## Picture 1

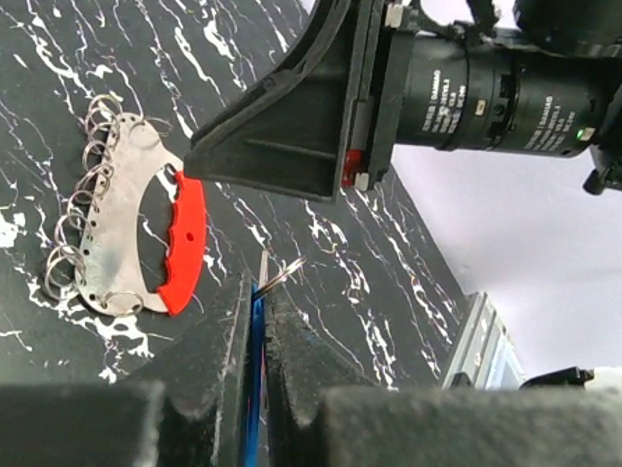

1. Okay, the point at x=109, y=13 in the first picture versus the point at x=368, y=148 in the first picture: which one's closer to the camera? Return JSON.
{"answer": "point at x=368, y=148 in the first picture"}
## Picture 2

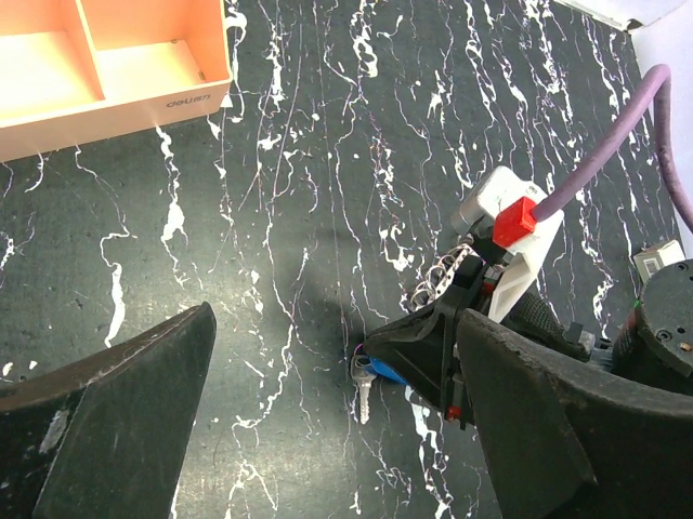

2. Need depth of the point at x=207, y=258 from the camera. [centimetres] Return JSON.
{"answer_cm": 30.1}
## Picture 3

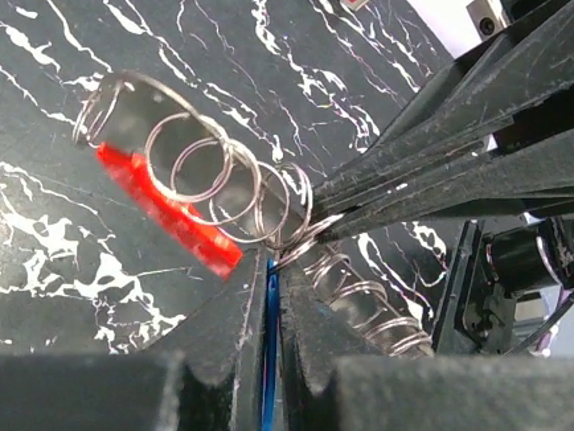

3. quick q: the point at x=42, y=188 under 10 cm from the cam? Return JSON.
{"answer": false}
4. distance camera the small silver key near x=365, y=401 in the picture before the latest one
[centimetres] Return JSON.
{"answer_cm": 33.4}
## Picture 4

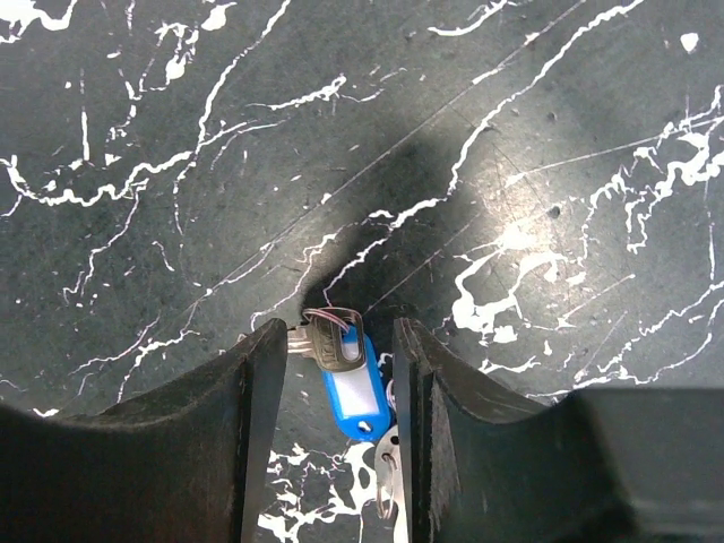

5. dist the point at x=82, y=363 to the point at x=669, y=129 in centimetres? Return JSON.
{"answer_cm": 23.6}
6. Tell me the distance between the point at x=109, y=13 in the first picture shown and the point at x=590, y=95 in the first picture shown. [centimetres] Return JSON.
{"answer_cm": 33.0}
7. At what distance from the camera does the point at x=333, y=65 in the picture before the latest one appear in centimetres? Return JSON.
{"answer_cm": 47.5}
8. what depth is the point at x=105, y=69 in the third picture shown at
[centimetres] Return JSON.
{"answer_cm": 32.2}
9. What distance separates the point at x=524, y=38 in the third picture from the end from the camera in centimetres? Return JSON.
{"answer_cm": 54.9}
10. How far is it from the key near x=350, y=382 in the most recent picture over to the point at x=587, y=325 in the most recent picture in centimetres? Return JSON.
{"answer_cm": 8.7}
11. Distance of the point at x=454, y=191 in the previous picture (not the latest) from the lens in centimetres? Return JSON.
{"answer_cm": 12.4}
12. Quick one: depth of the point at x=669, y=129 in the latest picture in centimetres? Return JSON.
{"answer_cm": 13.5}
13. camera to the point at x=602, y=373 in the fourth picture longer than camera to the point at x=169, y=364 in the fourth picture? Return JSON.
{"answer": false}
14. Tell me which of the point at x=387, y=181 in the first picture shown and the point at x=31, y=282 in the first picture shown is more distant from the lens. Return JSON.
{"answer": "point at x=387, y=181 in the first picture shown"}
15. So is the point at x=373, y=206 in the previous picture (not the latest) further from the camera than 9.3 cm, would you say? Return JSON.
{"answer": true}
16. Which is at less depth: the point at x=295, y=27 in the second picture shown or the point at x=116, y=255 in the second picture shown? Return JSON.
{"answer": "point at x=116, y=255 in the second picture shown"}
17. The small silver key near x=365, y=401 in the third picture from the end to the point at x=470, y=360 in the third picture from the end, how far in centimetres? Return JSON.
{"answer_cm": 21.7}
